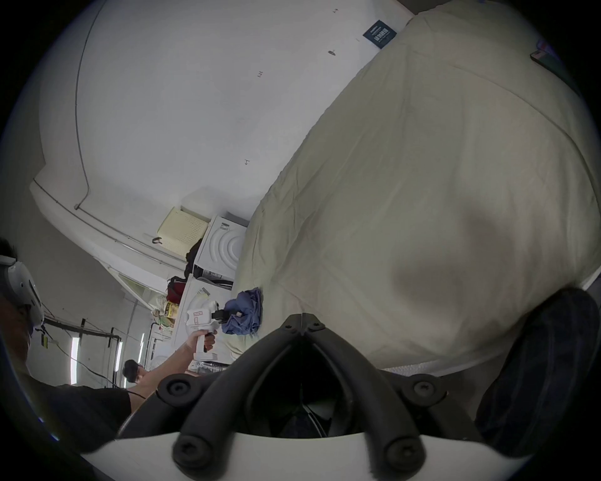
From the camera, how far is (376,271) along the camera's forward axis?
8.86 inches

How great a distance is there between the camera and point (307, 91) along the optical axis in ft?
2.715

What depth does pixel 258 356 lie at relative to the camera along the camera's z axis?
0.065 meters

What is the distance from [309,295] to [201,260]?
1.220 m

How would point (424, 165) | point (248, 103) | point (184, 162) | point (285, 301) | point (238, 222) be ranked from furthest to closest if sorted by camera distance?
point (238, 222)
point (184, 162)
point (248, 103)
point (285, 301)
point (424, 165)

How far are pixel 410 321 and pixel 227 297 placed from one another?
131.9 cm

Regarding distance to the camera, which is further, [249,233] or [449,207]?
[249,233]

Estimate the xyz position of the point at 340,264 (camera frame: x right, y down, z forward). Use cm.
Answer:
(6.8, 4.0, 29.6)

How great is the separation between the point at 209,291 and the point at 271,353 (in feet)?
4.406

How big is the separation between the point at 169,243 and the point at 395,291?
1892 mm

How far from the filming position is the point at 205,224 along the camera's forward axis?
169.1cm

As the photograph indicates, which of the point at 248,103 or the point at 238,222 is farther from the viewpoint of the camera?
the point at 238,222

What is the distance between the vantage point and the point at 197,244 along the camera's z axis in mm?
1435

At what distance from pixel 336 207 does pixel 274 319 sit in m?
0.325

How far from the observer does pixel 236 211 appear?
169.6 cm

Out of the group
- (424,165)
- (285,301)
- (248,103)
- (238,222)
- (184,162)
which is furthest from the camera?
(238,222)

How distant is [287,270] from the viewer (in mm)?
475

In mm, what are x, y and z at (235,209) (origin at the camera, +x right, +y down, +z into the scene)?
(-644, -311, 1673)

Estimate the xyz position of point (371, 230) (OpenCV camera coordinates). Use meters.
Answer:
(0.109, -0.015, 0.259)

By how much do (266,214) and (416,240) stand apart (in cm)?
89.8

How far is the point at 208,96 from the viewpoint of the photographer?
81.7cm

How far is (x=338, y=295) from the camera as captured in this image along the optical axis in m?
0.274

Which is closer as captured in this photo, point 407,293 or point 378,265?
point 407,293
